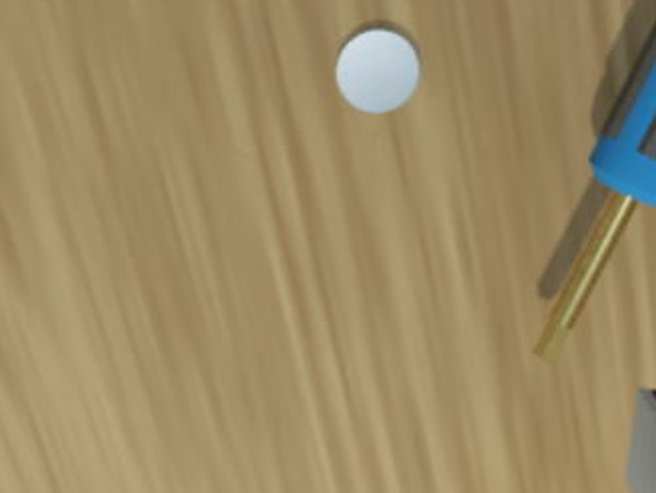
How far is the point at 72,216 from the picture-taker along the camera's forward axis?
0.774 feet

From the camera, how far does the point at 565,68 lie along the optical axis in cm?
23.0

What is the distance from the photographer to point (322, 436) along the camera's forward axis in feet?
0.855

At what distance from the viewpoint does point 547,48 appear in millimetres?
229

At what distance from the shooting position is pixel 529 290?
0.818ft

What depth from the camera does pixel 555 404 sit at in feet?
0.856

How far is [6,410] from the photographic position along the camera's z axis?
0.253 meters

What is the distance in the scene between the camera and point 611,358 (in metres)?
0.257
